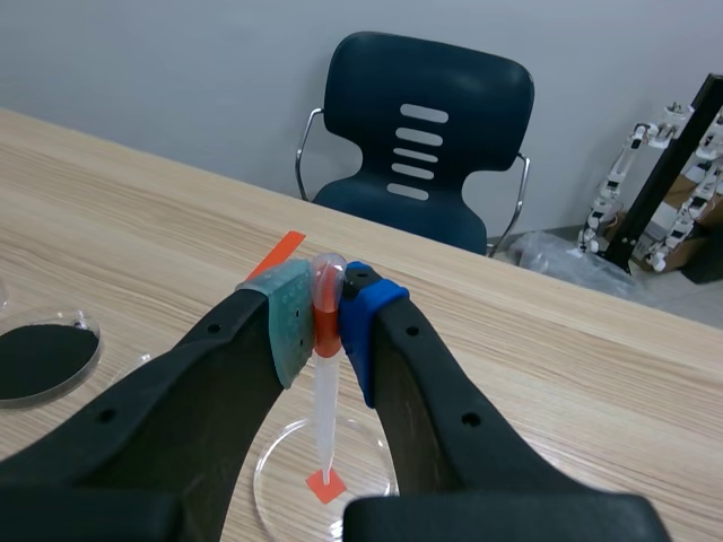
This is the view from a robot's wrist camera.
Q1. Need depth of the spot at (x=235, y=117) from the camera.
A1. around 1.032m

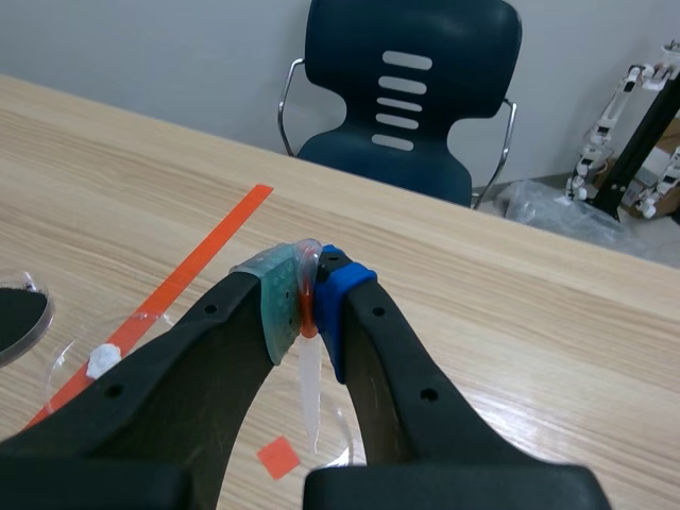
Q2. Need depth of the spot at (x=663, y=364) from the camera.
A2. around 0.325m

